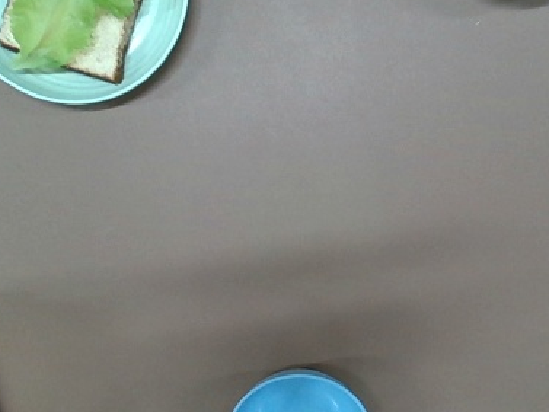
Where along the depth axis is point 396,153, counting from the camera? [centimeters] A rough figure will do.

50 centimeters or so.

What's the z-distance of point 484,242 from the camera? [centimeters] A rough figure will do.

Roughly 51 centimeters from the viewpoint.

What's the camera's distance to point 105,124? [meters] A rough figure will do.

Approximately 0.51 meters.

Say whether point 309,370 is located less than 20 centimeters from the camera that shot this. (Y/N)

N.

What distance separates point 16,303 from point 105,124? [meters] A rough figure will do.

It's about 0.19 meters.

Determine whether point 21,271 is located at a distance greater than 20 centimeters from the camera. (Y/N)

Y.

